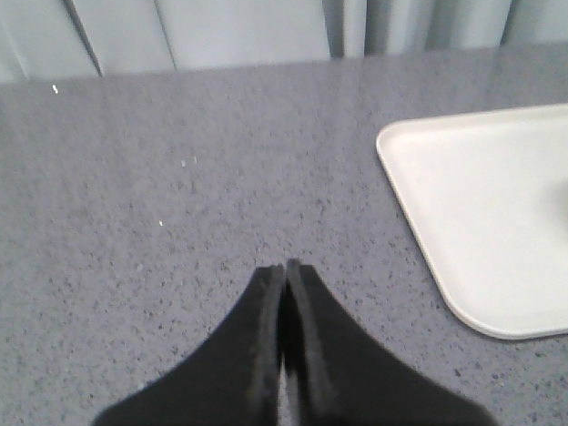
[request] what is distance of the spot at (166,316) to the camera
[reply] ~294 millimeters.
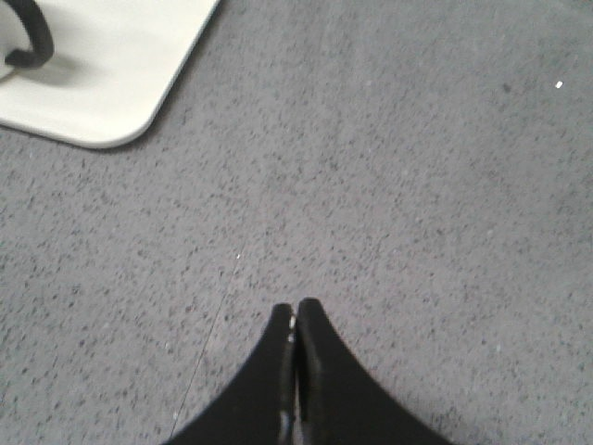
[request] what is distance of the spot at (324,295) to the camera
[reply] ~274 millimeters.
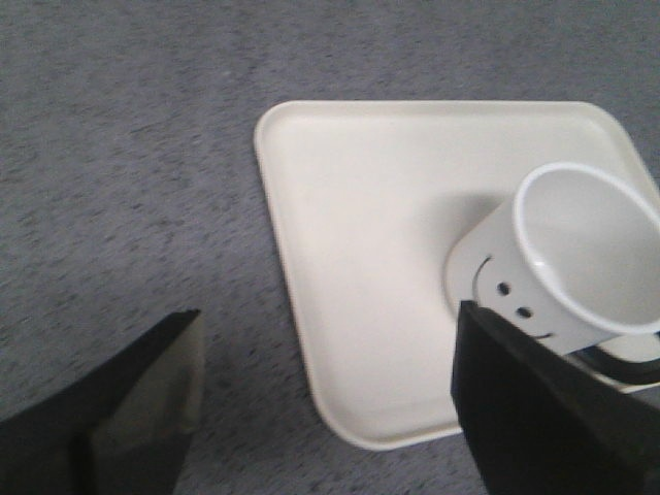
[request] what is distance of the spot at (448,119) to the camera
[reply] ~380 millimeters.
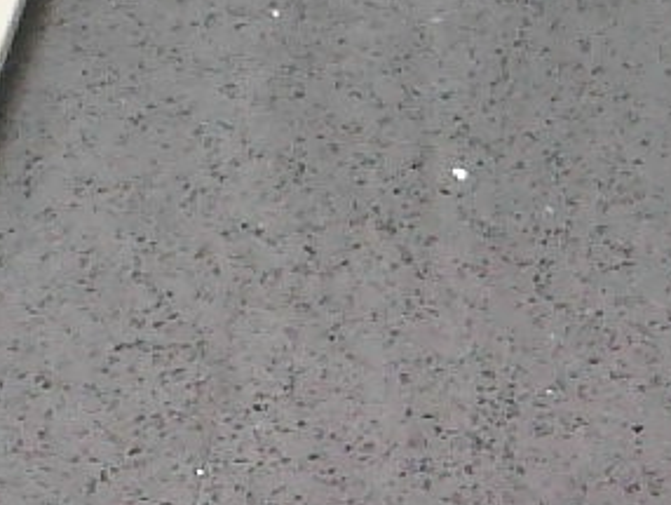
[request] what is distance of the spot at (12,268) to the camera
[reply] ~357 millimeters.
